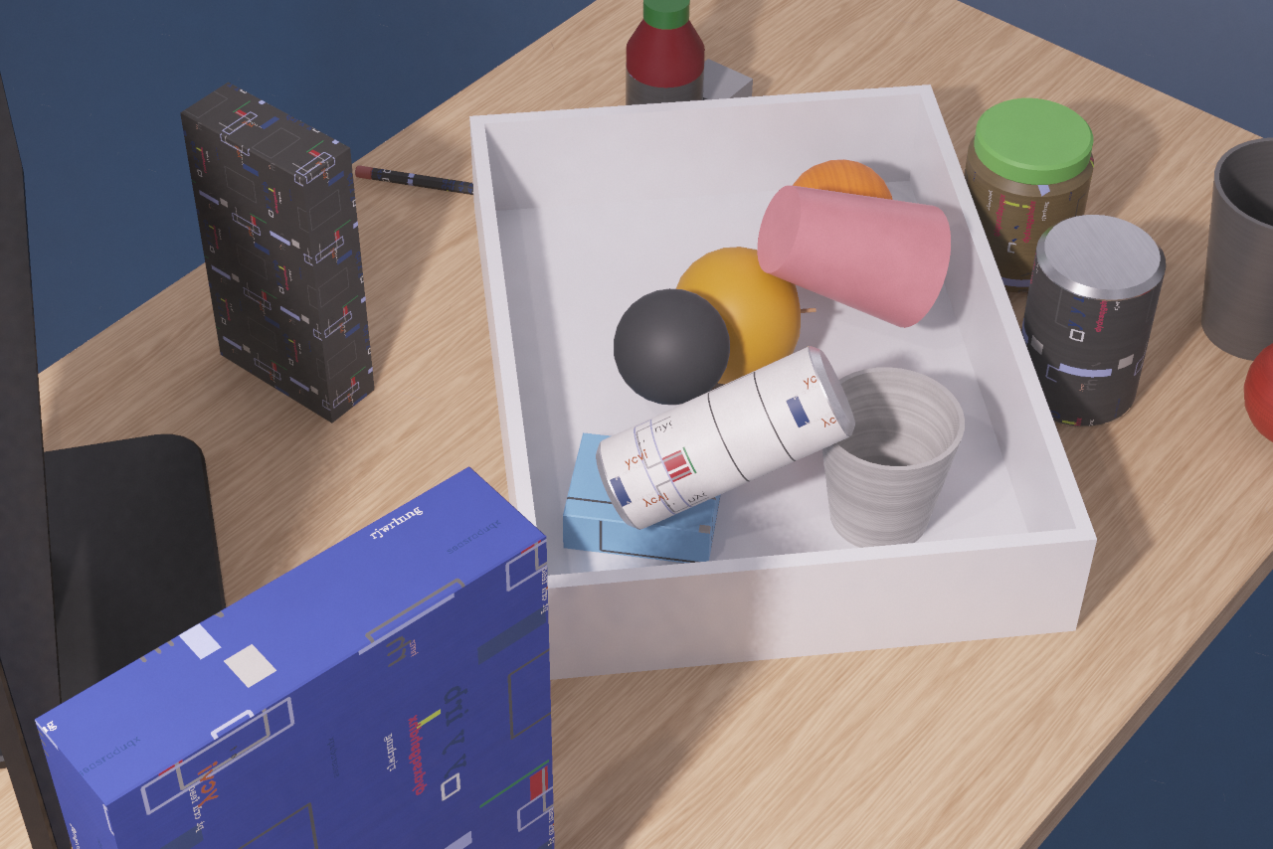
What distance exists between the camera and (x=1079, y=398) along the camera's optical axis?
4.312ft

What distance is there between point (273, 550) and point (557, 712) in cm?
19.8

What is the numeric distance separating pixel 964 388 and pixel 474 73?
6.052 ft

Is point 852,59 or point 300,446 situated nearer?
point 300,446

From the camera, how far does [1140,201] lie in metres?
1.488

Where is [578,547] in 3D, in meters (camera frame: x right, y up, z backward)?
(-0.033, -0.069, -1.256)

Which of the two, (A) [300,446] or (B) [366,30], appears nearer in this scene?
(A) [300,446]

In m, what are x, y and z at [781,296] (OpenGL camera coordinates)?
(0.085, 0.075, -1.306)

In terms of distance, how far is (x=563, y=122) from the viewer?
1425 millimetres

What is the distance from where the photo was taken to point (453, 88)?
120.58 inches

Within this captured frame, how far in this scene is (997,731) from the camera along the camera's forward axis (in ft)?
3.858

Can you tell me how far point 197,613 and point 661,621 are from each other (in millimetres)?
255

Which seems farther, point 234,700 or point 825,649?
point 825,649

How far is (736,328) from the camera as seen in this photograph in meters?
1.297

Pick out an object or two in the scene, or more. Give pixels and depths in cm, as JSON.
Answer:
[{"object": "can", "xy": [1091, 315], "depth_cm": 126.8}]

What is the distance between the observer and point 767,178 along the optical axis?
147.8 centimetres

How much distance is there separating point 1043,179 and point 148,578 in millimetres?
579

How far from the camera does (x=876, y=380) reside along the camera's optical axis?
4.112 ft
